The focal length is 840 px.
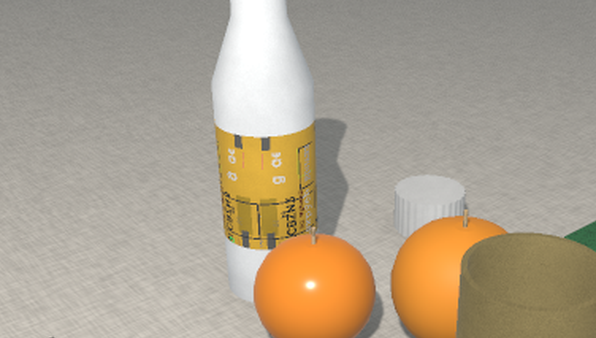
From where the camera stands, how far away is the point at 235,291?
55.2 cm

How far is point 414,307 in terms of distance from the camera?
45.8cm

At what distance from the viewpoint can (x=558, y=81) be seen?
0.936m

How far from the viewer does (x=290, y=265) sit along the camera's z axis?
466 millimetres

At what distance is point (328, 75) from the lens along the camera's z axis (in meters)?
0.965

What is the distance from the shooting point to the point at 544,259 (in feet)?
1.348

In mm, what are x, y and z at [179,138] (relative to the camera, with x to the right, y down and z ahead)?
(-107, -27, 801)

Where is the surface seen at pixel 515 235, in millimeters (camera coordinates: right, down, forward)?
(108, 33, 408)

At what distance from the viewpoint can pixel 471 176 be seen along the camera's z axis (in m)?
0.709

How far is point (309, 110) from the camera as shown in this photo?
0.506 m

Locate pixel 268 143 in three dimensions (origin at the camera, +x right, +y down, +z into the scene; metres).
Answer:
(-0.016, -0.014, 0.496)

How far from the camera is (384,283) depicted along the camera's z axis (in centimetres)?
55.9
